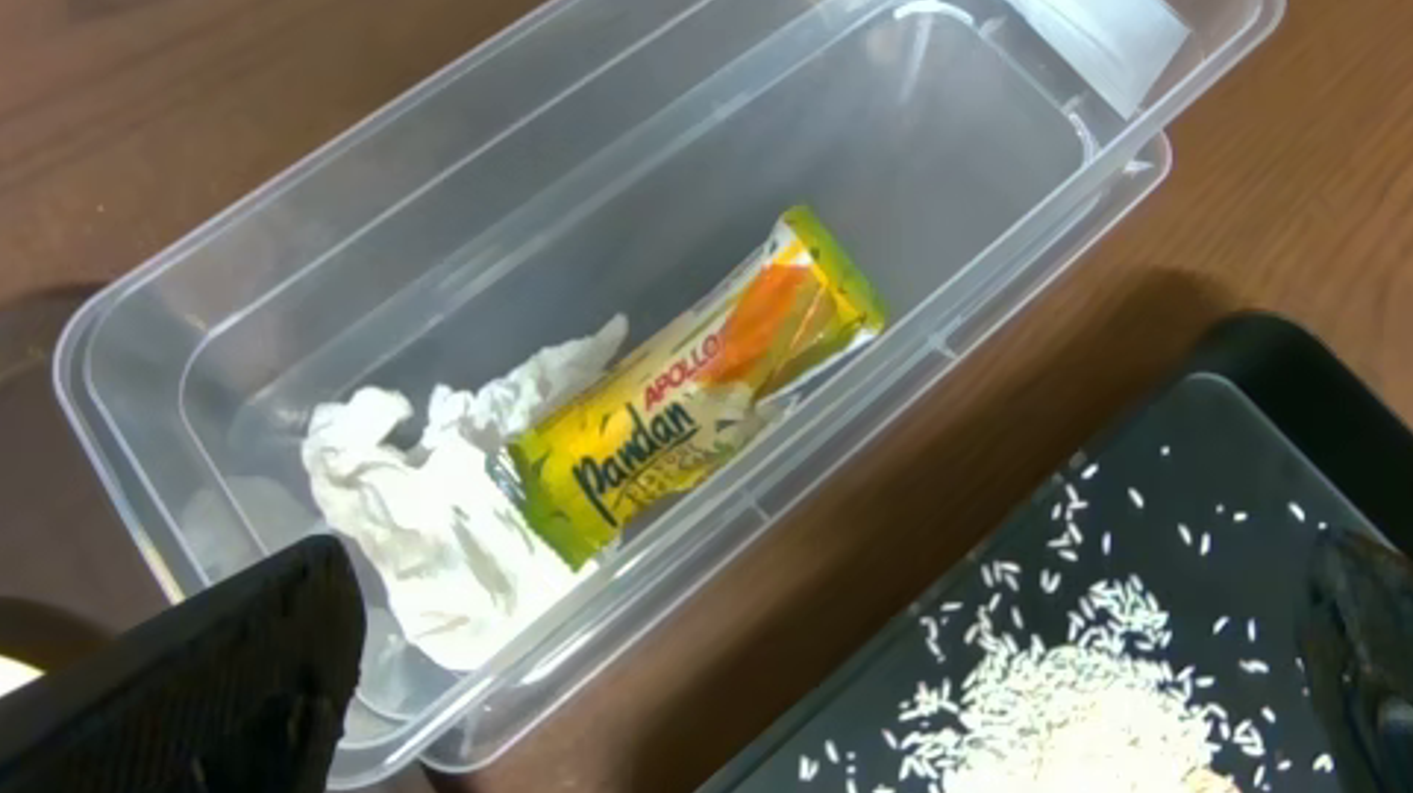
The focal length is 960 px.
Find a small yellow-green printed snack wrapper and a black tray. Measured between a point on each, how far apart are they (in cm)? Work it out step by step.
Small yellow-green printed snack wrapper: pixel (674, 412), depth ≈ 30.4 cm
Black tray: pixel (1267, 439), depth ≈ 32.5 cm
Offset across the image ≈ 20.0 cm
Depth offset = 32.5 - 30.4 = 2.1 cm
Total distance = √(offset across the image² + depth offset²) = √(20.0² + 2.1²) = 20.1 cm
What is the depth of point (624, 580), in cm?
25.3
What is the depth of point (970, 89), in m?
0.377
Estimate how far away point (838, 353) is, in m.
0.318
